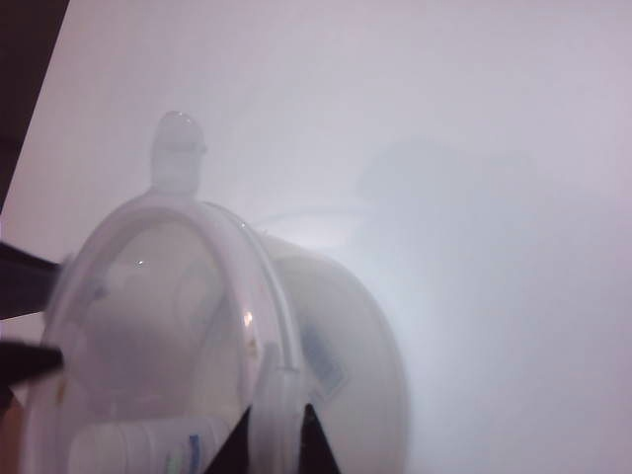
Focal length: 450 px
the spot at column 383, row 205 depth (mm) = 194
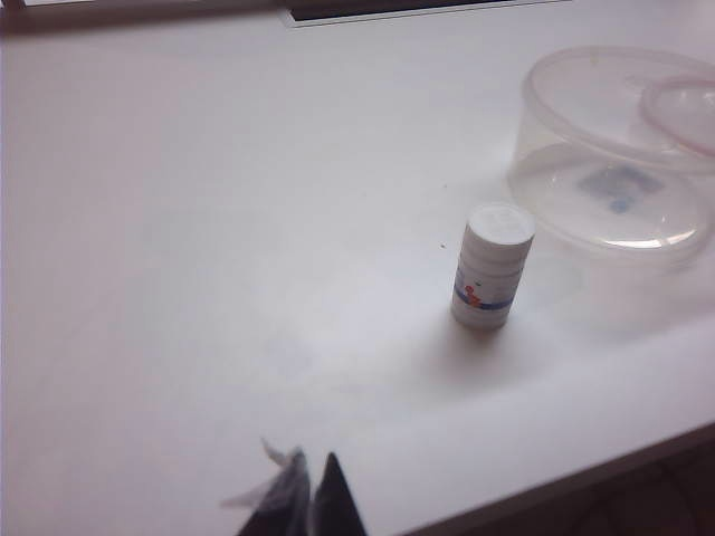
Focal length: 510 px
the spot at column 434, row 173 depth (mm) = 377
